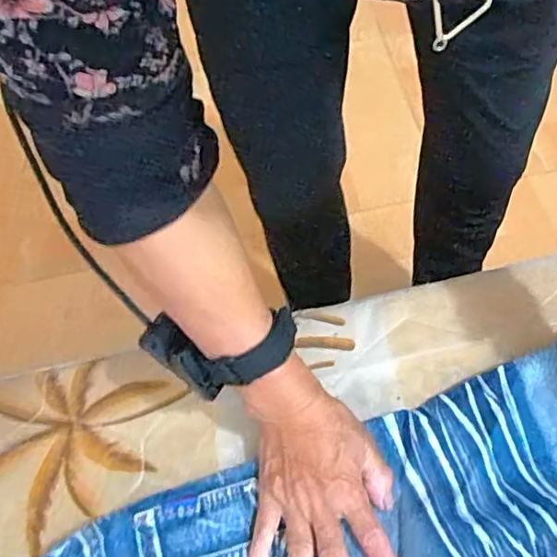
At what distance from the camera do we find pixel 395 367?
488 mm

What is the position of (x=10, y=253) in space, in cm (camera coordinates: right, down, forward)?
(-50.0, -4.6, 126.3)

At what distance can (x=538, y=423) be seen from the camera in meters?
0.430

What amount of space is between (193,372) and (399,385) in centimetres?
16.7

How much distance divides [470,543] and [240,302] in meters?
0.234

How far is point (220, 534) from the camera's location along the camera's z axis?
44.1cm

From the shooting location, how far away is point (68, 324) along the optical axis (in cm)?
118.0

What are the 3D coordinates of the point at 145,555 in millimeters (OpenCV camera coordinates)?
(-87, 193, 433)

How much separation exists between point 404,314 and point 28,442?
326 mm

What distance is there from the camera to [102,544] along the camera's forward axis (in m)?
0.424

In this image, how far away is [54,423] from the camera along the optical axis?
0.526m

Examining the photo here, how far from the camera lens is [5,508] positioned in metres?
0.499

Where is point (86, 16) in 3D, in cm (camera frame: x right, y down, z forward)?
(-6.8, -9.7, 23.8)

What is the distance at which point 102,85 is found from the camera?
26.0 cm

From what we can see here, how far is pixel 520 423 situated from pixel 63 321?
37.40 inches

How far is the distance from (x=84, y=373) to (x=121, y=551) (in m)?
0.165

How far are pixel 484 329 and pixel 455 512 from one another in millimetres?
161

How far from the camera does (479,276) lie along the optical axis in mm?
520
